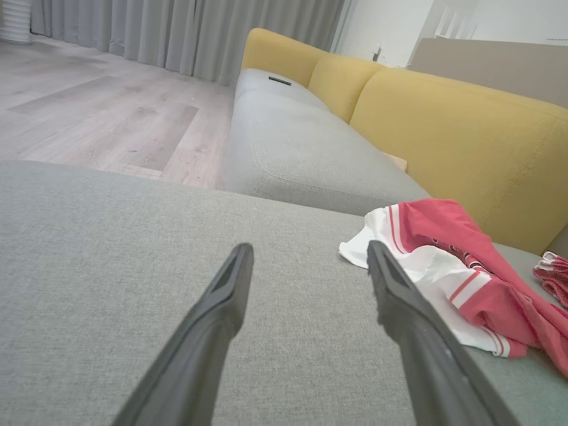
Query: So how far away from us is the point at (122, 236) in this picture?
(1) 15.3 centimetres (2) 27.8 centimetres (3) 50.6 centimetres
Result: 2
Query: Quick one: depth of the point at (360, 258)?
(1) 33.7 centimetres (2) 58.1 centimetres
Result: 1
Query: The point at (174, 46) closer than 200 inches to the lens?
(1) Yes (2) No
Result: 1
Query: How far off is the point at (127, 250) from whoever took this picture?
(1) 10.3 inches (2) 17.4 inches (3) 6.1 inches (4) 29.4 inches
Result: 1
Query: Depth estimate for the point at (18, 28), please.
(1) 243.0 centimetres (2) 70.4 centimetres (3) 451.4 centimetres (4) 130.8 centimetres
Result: 1
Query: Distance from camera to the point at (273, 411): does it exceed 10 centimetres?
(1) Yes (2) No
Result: 1
